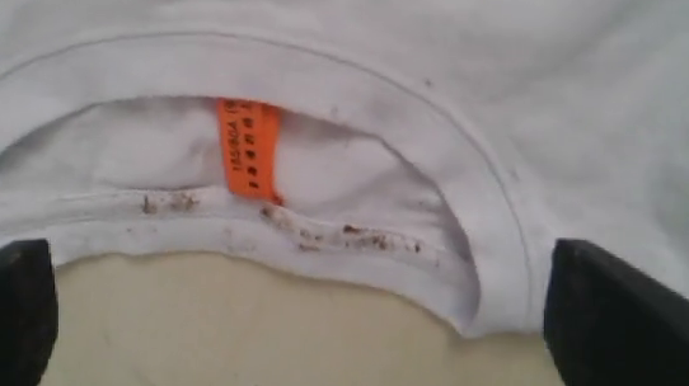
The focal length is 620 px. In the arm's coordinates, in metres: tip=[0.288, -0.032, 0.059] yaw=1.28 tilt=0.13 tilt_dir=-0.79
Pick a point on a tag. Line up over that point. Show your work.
Tag: pixel (251, 150)
Spot straight below the gripper: (318, 114)
Error right in the image ≈ -0.020 m
Error up in the image ≈ -0.011 m
Image right, in the arm's axes = (cos(yaw), sin(yaw)) = (cos(1.28), sin(1.28)) = (0.287, 0.958)
Image up, in the arm's axes = (-sin(yaw), cos(yaw)) = (-0.958, 0.287)
Move = error right * image right + error up * image up = -0.020 * (0.287, 0.958) + (-0.011) * (-0.958, 0.287) = (0.005, -0.022) m
New position = tip + move = (0.288, -0.032) + (0.005, -0.022) = (0.293, -0.054) m
Length of the move = sqrt(0.005^2 + (-0.022)^2) = 0.023 m
Lined up before the move (within 0.02 m)? 0.023 >= 0.02, so no
